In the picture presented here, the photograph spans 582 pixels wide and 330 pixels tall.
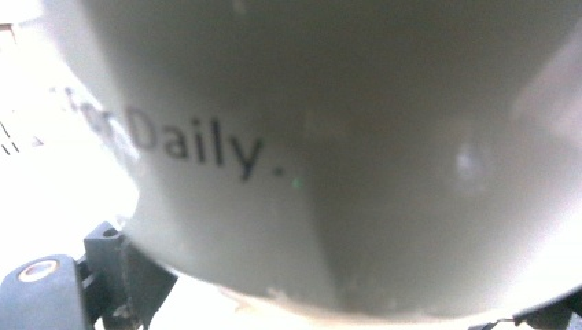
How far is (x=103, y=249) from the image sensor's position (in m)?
0.075

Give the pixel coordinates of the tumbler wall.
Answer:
(357, 150)
